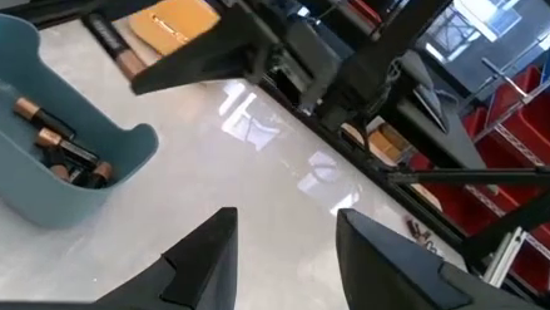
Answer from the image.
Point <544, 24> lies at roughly 121.5 inches from the camera.
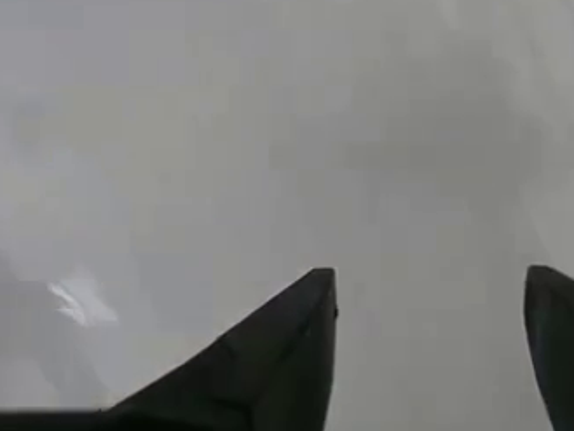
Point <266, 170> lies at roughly 10.5 inches from the camera.
